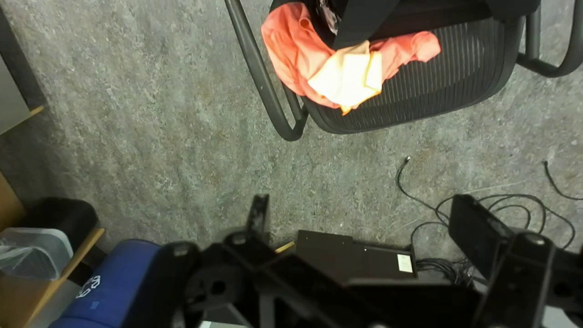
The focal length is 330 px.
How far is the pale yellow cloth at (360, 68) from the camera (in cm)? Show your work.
Actual span ≈ 13.9 cm
Edges: (329, 100), (377, 52)
Apparent span = √((377 - 329)² + (100 - 52)²) = 68 px
Distance from the camera = focal length · actual span / apparent span = 330 · 13.9 / 68 = 67.5 cm
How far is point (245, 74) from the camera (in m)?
1.398
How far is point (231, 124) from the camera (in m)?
1.550
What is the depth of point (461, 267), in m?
1.805
